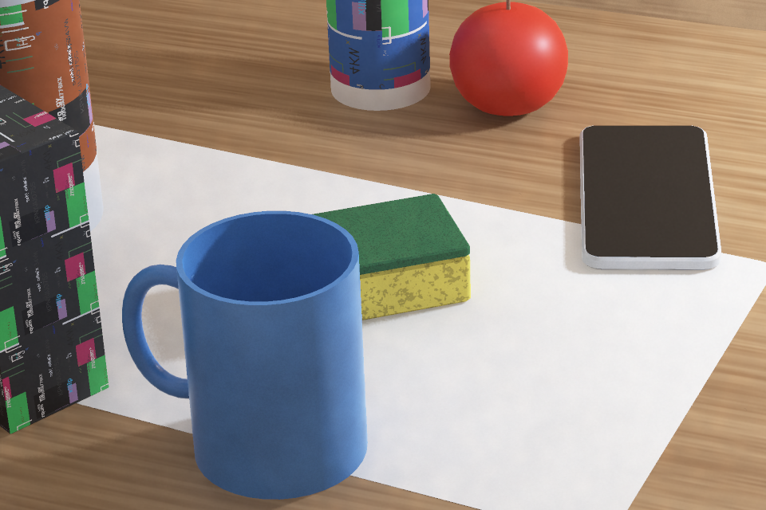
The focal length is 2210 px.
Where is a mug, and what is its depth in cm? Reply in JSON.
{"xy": [267, 355], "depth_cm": 102.0}
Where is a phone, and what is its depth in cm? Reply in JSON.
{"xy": [647, 198], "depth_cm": 128.3}
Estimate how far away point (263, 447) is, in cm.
104.7
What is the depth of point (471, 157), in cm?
135.1
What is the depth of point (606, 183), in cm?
130.0
